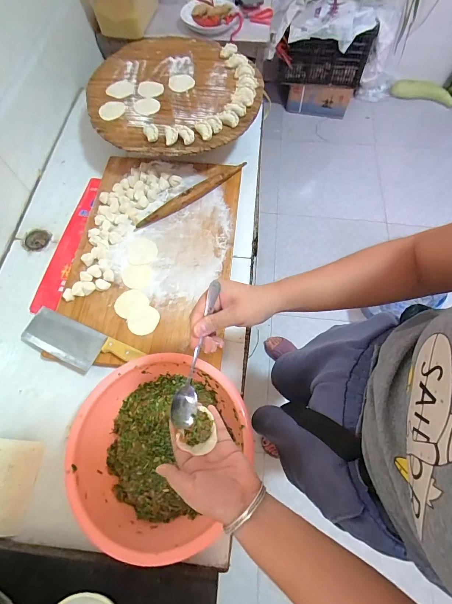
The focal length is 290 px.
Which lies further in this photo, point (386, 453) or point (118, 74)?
point (118, 74)

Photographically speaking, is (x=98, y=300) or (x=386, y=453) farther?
(x=98, y=300)

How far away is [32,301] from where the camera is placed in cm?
67.4

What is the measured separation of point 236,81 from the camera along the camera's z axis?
2.625ft

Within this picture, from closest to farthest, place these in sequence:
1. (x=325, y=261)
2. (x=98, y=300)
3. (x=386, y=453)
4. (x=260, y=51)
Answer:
1. (x=386, y=453)
2. (x=98, y=300)
3. (x=260, y=51)
4. (x=325, y=261)

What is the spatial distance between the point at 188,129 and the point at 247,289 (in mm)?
542

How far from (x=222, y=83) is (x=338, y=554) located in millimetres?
1007

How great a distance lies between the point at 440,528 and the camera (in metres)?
0.205

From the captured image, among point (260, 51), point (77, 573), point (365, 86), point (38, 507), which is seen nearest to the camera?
point (77, 573)

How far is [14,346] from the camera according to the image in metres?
0.632

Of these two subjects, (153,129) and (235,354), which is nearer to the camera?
(235,354)

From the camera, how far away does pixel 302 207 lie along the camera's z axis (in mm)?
1664

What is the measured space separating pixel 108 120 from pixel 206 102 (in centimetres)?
26.2

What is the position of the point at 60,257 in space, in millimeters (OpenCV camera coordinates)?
(-403, -107, 714)

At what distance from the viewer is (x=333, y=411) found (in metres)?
0.403

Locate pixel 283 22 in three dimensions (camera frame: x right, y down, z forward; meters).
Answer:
(0.312, -1.521, 1.599)

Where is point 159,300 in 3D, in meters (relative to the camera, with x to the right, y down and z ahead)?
(-0.148, -0.004, 0.652)

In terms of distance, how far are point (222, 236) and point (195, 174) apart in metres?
0.220

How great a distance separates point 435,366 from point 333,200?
5.283ft

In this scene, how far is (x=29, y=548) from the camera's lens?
46.9cm

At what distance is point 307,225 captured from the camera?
62.69 inches

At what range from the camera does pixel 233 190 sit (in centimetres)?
78.2

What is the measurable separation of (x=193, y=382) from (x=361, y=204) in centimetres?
153.0
